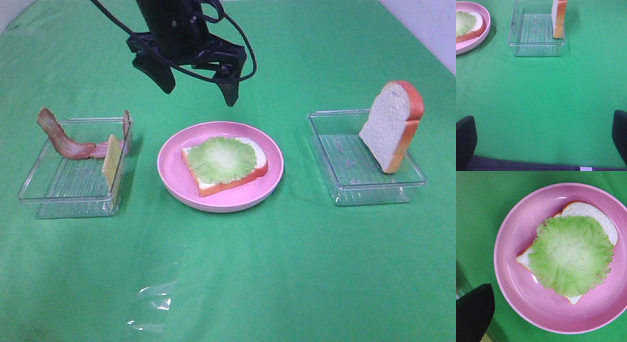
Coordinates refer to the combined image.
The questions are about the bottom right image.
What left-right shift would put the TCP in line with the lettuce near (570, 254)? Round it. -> right by 0.01m
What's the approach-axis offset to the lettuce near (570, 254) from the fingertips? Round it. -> approx. 0.12m
